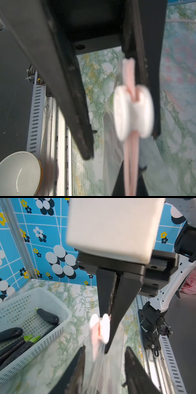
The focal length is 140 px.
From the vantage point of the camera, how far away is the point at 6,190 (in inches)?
16.38

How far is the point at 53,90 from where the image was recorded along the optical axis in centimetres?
7.1

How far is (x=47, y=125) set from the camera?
48.1 cm

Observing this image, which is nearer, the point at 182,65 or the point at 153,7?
the point at 153,7

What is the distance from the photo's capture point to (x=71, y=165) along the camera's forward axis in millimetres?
425

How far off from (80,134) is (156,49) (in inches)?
2.12

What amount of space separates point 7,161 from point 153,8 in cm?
47.9

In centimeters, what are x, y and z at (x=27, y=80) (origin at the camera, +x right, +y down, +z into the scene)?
(-24.3, -6.3, 56.4)

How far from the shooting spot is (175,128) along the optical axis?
1.328ft

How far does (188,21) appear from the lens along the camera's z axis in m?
0.541

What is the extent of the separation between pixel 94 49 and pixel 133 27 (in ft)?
0.185

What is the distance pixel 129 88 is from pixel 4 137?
532mm

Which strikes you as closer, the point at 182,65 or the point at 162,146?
the point at 162,146

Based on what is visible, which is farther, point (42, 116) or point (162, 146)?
point (42, 116)

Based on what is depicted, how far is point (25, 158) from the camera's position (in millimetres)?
431

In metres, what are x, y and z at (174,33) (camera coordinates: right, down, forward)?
(0.318, -0.250, 0.529)

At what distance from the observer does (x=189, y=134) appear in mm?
392

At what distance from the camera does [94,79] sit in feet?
1.676

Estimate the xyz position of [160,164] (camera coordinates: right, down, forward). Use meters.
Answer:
(0.173, 0.169, 0.376)

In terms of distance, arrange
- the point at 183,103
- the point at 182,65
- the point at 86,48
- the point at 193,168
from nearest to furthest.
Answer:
the point at 86,48 < the point at 193,168 < the point at 183,103 < the point at 182,65

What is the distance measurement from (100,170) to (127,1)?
0.406 m

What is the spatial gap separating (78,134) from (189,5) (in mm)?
784

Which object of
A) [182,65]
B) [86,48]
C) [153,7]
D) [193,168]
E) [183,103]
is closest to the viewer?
[153,7]
